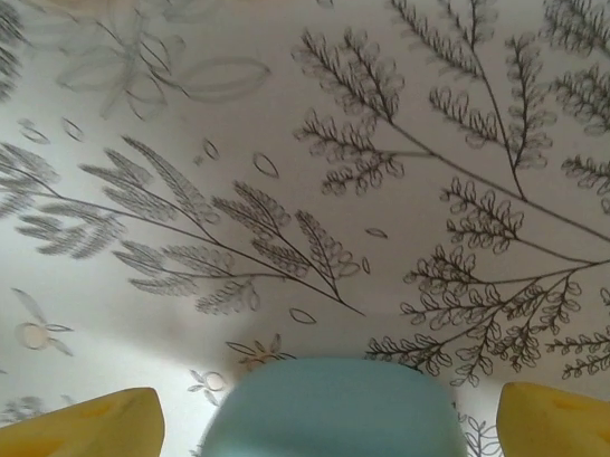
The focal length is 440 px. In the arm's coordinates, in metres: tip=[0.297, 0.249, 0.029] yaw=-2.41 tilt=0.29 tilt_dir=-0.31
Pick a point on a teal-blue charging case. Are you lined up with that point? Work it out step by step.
Teal-blue charging case: at (333, 440)
Going straight down, the gripper lands at: (330, 406)
Offset right in the image ≈ 0.001 m
Offset up in the image ≈ -0.002 m
Image right, in the arm's axes = (cos(yaw), sin(yaw)) = (cos(-2.41), sin(-2.41)) = (-0.744, -0.668)
Image up, in the arm's axes = (-sin(yaw), cos(yaw)) = (0.668, -0.744)
Move = offset right · image right + offset up · image up = 0.001 · (-0.744, -0.668) + (-0.002) · (0.668, -0.744) = (-0.002, 0.001) m
Target = tip + move = (0.297, 0.249) + (-0.002, 0.001) = (0.295, 0.250) m
Distance to move = √((-0.002)² + 0.001²) = 0.002 m
Lined up (within 0.02 m)? 0.002 < 0.02, so yes
